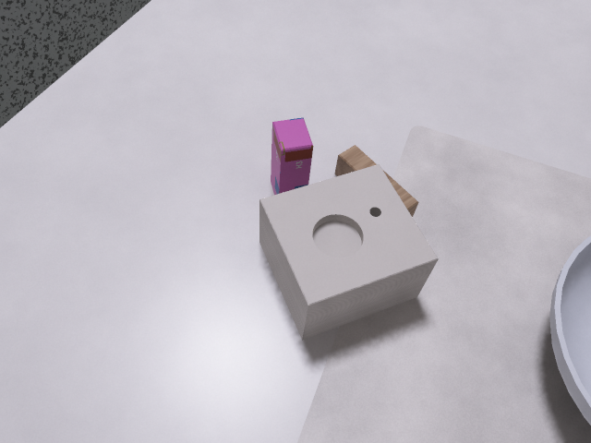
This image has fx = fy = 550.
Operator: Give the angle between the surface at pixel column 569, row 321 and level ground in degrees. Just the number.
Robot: 39
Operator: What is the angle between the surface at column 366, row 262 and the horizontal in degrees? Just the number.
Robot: 0
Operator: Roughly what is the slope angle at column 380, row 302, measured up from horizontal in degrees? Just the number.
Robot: 90
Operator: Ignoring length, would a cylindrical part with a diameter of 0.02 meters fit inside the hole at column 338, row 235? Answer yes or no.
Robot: Yes
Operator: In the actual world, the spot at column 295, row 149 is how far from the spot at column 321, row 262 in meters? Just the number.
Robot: 0.07
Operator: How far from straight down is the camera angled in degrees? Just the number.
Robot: 34
